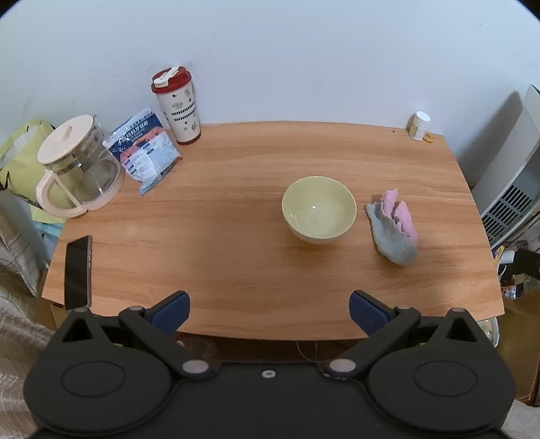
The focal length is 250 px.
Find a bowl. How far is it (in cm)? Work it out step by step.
Position in the image: (317, 206)
Edges: (302, 178), (336, 238)
Span in the image = √((336 - 302)² + (238 - 178)²) = 69 px
True span ≈ 11.0 cm
Distance from the camera = focal length × true span / span in the image = 250 × 11.0 / 69 = 39.9 cm
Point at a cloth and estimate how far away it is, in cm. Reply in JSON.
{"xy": [394, 232], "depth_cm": 39.0}
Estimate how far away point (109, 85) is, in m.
0.464
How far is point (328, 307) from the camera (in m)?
0.366
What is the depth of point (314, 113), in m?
0.558
